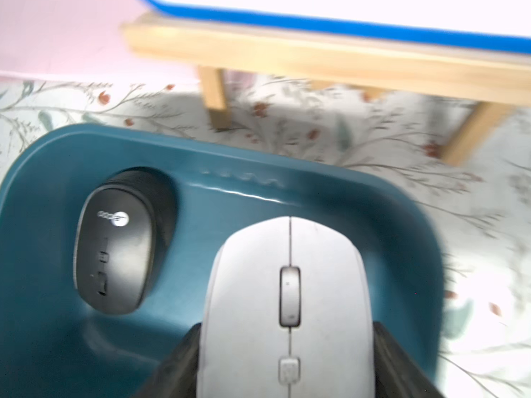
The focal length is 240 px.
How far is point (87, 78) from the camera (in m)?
0.199
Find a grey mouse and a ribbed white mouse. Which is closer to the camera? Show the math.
Grey mouse: at (127, 219), depth ≈ 16.2 cm
Ribbed white mouse: at (287, 357), depth ≈ 7.2 cm
Comparison: 7.2 < 16.2
Answer: ribbed white mouse
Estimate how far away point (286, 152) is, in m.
0.194
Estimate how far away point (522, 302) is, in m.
0.173
